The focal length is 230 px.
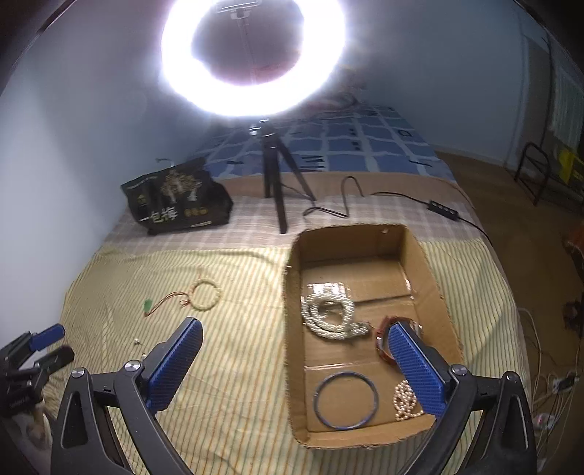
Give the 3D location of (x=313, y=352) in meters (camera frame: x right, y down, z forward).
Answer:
(0.024, 0.118, 0.253)

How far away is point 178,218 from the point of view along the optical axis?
17.03 inches

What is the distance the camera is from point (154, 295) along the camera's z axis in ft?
1.13

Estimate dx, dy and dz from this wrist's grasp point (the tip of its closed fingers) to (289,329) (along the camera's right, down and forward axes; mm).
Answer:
(-5, 43, 97)

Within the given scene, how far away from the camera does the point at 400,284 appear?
0.959ft

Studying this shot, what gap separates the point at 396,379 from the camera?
20.9 centimetres

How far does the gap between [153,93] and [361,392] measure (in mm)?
1036

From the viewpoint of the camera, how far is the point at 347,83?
775 millimetres

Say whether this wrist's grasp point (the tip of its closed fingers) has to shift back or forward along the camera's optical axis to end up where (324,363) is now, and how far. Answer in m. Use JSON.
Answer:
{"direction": "forward", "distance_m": 0.111}

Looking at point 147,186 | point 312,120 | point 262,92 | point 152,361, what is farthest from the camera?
point 312,120

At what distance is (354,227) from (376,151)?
0.49 meters

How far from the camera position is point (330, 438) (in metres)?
0.17

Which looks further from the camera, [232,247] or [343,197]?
[343,197]

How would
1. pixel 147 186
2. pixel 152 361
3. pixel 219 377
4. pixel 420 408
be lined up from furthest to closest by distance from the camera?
pixel 147 186, pixel 219 377, pixel 420 408, pixel 152 361

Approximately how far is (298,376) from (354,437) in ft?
0.30

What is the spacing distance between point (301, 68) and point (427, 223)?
13.72 inches

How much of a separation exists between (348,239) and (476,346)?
24.7 centimetres

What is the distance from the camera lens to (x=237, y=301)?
0.32m

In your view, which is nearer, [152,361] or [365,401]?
[152,361]

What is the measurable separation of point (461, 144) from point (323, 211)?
5.481 ft

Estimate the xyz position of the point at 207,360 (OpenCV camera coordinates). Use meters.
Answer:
(-0.115, 0.142, 0.260)

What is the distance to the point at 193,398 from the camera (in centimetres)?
22.5

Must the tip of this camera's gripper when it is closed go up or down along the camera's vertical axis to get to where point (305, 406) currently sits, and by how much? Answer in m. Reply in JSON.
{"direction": "down", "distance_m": 0.128}

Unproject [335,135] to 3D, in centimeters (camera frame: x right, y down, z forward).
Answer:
(16.1, -45.3, 77.0)

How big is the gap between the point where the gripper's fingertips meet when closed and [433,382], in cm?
8.6

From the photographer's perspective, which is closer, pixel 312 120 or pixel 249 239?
pixel 249 239

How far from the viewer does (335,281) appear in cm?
31.3
